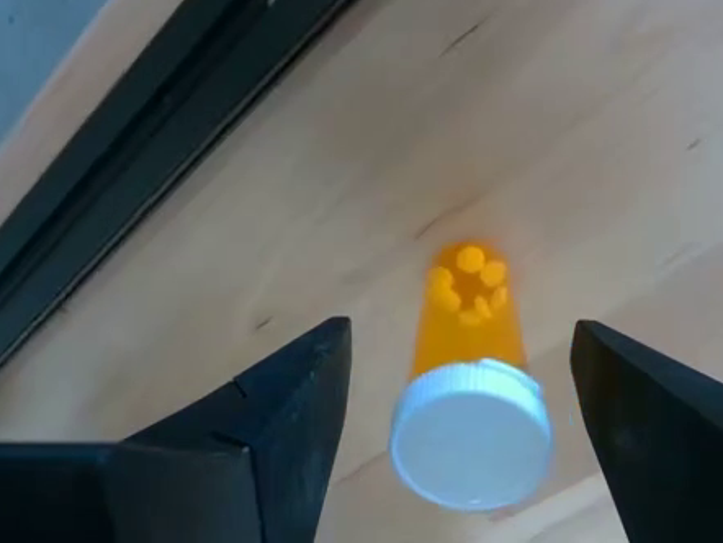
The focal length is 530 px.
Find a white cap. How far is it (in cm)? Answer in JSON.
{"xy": [471, 442], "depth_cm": 8.9}
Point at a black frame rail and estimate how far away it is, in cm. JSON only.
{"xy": [265, 2], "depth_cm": 11.6}
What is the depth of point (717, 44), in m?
0.121
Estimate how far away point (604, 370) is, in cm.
9.0
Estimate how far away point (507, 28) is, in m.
0.124
